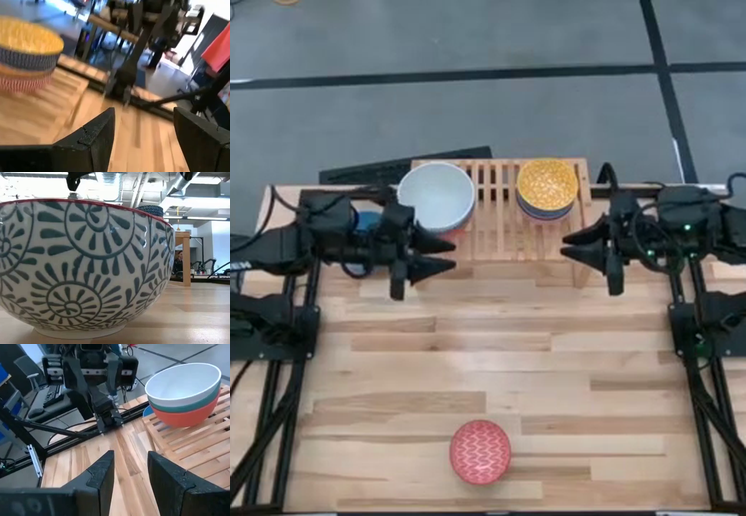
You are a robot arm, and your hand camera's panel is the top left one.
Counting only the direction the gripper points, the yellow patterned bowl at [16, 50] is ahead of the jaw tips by 11.7 centimeters.
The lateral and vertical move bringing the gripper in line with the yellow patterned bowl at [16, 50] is 16.7 centimeters left and 3.2 centimeters up.
